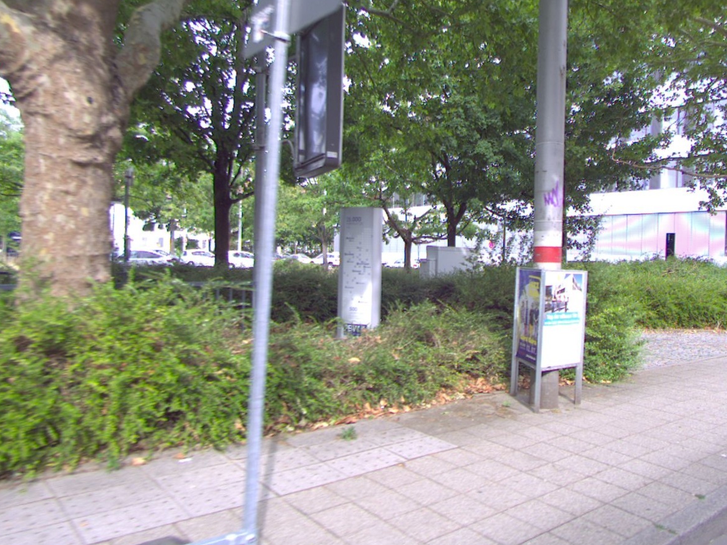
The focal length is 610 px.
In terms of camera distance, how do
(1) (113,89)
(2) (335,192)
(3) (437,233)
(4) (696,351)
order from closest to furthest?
1. (1) (113,89)
2. (4) (696,351)
3. (2) (335,192)
4. (3) (437,233)

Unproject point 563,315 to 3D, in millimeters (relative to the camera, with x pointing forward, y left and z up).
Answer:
(5602, -1862, -382)

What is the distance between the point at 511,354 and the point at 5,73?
4.95 metres

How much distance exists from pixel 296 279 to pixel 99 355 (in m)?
8.51

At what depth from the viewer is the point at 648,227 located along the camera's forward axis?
4492cm

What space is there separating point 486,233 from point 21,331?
5341mm

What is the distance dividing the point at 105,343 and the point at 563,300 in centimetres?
382

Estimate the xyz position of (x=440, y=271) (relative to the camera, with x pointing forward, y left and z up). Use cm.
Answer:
(1443, -184, 2)

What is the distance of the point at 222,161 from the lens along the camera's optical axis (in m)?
16.3

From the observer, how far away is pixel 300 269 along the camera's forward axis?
13428mm

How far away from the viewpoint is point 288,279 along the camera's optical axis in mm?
12495

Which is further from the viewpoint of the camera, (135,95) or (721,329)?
(721,329)

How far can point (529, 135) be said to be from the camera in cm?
1897

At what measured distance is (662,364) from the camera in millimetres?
8290

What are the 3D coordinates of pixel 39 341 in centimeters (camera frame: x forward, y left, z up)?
(385, 194, -40)

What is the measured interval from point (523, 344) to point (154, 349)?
11.4 feet

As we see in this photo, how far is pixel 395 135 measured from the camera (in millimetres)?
15452

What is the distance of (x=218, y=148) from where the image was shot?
53.5ft

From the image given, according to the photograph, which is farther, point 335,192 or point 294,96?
point 335,192

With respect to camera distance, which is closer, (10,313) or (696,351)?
(10,313)

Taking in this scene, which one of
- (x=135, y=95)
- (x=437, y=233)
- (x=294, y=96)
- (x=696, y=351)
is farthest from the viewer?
(x=437, y=233)

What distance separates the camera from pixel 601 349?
23.5 feet

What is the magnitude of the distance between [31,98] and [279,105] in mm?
2687
